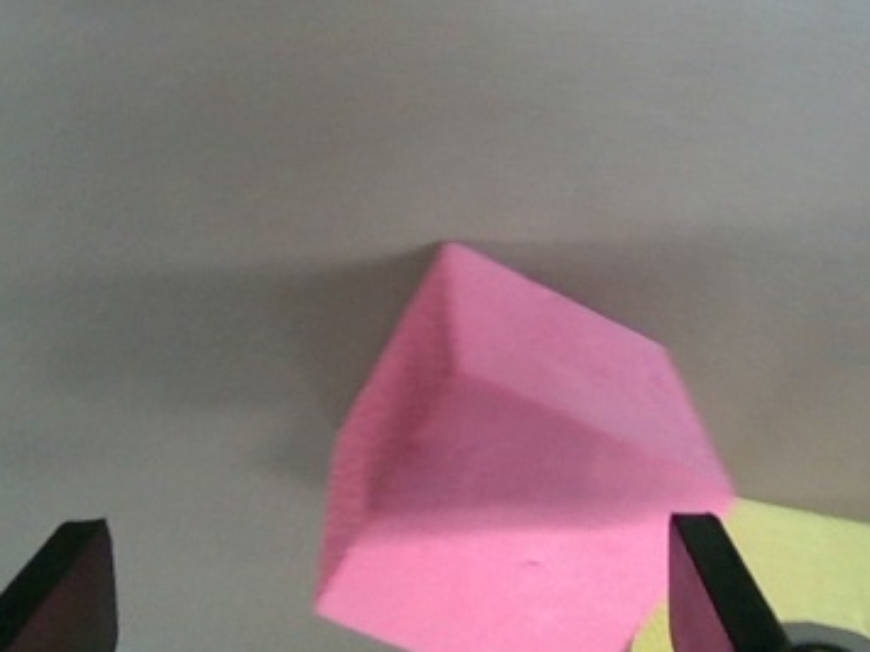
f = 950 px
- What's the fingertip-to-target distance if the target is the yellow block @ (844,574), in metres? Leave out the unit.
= 0.125
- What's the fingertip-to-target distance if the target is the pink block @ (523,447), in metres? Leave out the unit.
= 0.027
